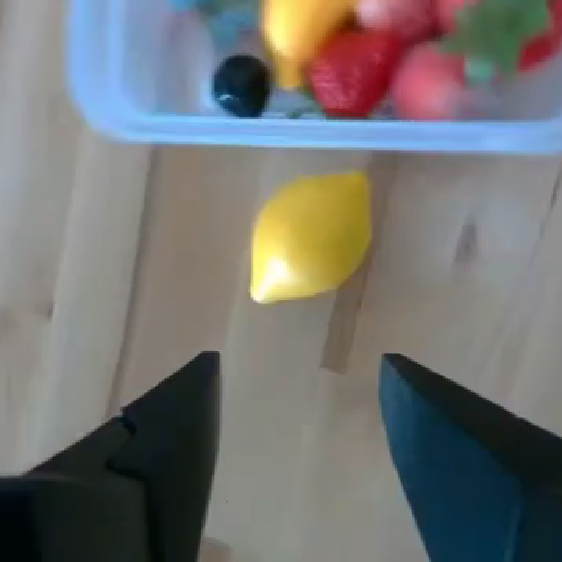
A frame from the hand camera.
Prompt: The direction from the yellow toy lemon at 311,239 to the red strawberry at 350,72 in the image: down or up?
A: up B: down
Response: A

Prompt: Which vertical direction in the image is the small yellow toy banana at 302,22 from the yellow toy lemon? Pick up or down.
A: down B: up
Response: B

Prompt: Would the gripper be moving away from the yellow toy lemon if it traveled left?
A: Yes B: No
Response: A

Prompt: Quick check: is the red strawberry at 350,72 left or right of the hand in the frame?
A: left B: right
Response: B

